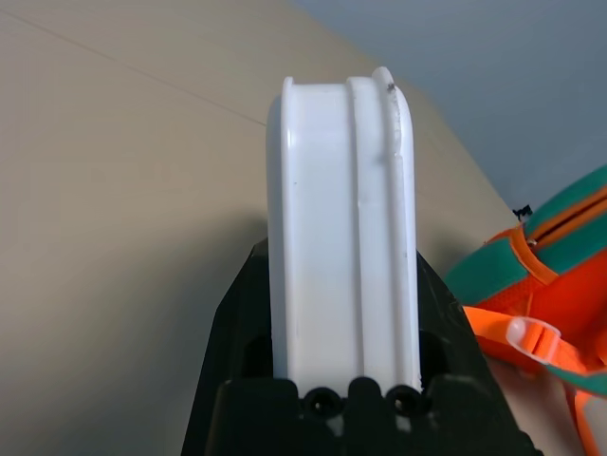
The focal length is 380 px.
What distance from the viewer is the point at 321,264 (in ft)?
0.22

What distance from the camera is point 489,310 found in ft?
1.10

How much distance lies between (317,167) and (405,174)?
0.02 metres

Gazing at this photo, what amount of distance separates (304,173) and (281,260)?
1.7 centimetres

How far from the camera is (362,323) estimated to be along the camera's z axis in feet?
0.22

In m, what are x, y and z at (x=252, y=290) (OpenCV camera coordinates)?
(-0.012, 0.014, 0.087)

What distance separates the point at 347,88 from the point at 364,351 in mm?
49

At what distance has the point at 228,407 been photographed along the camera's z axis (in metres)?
0.06

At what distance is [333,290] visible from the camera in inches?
2.65

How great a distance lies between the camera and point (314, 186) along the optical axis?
69 mm

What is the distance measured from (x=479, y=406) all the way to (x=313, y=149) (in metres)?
0.05

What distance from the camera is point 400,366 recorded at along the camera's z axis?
0.07 metres

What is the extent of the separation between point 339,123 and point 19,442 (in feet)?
0.54

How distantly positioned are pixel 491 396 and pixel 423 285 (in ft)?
0.09

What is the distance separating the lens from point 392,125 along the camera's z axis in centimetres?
6.9

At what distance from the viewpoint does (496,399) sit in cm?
6.1

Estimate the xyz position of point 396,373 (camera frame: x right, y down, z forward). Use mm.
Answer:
(16, 25, 66)

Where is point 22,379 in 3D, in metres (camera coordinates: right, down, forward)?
(-0.113, 0.060, 0.150)
